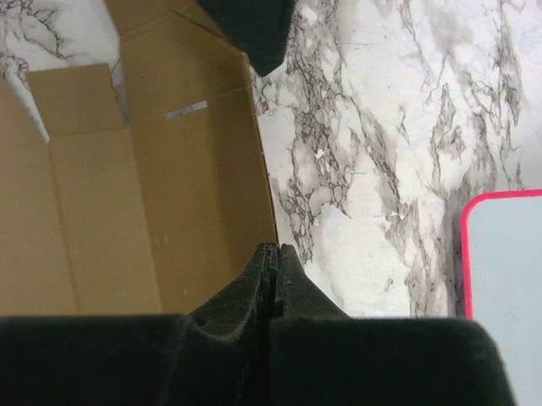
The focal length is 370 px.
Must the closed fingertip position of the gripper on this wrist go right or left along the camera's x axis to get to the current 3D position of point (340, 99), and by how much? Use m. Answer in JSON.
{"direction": "right", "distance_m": 0.053}

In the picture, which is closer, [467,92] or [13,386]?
[13,386]

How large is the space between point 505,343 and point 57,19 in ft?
1.345

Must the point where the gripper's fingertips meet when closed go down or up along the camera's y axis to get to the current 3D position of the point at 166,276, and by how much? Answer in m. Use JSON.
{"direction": "down", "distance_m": 0.026}

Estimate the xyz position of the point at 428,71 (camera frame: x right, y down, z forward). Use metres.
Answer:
(0.145, -0.122, 0.331)

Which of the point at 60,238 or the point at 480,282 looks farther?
the point at 480,282

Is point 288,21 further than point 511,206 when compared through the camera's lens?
No

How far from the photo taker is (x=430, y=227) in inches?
12.88

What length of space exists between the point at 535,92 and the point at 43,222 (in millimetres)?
467

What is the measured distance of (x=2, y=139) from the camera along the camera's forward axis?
0.223 metres

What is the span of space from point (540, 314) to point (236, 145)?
0.921 ft

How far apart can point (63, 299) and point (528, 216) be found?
1.132 ft

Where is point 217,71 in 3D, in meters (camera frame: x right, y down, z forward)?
(-0.028, -0.071, 0.199)

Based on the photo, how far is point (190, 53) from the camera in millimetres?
208

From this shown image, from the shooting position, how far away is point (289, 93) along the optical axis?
0.286 meters

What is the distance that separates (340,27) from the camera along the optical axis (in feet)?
0.991

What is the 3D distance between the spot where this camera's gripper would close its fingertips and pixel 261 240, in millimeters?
44

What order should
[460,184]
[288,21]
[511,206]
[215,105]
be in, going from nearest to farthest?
1. [288,21]
2. [215,105]
3. [511,206]
4. [460,184]

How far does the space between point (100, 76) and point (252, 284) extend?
0.202 metres

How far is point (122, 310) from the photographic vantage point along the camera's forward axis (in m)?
0.233

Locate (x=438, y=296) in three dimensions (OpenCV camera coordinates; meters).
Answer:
(0.154, 0.086, 0.328)

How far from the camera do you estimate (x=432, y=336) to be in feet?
0.102

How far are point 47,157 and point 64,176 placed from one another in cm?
1.5

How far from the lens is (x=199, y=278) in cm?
21.9

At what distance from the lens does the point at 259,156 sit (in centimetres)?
19.0

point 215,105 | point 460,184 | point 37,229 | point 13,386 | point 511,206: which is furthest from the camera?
point 460,184

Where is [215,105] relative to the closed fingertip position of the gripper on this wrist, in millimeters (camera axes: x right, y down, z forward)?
(-34, -73, 53)
